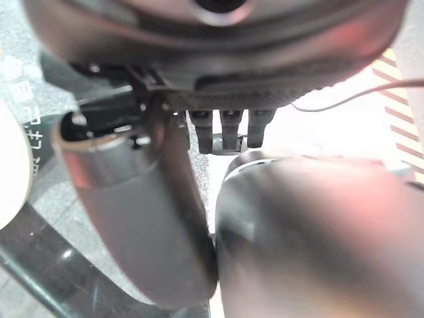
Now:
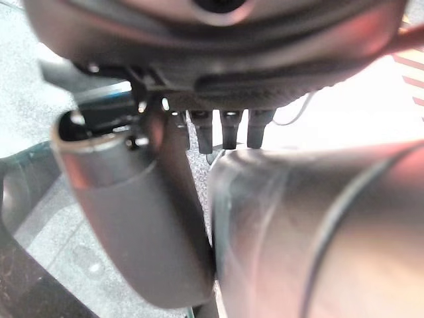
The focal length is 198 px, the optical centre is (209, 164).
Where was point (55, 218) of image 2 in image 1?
[50, 192]
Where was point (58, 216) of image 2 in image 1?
[53, 191]
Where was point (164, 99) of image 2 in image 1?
on the gripper
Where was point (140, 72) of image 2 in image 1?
on the gripper
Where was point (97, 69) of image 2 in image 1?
on the gripper
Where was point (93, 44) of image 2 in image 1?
on the gripper
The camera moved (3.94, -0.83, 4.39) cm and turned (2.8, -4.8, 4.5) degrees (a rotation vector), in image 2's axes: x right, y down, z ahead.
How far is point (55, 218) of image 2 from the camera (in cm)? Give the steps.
Match in image 1: (50, 192)
Lens distortion: small
Corrected for the turn = (50, 192) rotated by (-2.8, 4.8, -4.5) degrees = (77, 211)
Shift in x = 77 - 55 = 22 px
Pixels from centre = 77 - 209 = -132 px
Depth = (focal length * move right - pixels from centre * move ahead) / shift = (198 * 3.94 - (-132) * 4.39) / 22 = (780.12 - (-579.48)) / 22 = 1359.6 / 22 = 61.8 cm
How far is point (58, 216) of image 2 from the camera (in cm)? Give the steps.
Match in image 1: (53, 191)
Lens distortion: small
Corrected for the turn = (53, 191) rotated by (-2.8, 4.8, -4.5) degrees = (80, 210)
Shift in x = 80 - 58 = 22 px
Pixels from centre = 80 - 209 = -129 px
Depth = (focal length * move right - pixels from centre * move ahead) / shift = (198 * 3.94 - (-129) * 4.39) / 22 = (780.12 - (-566.31)) / 22 = 1346.43 / 22 = 61.2 cm
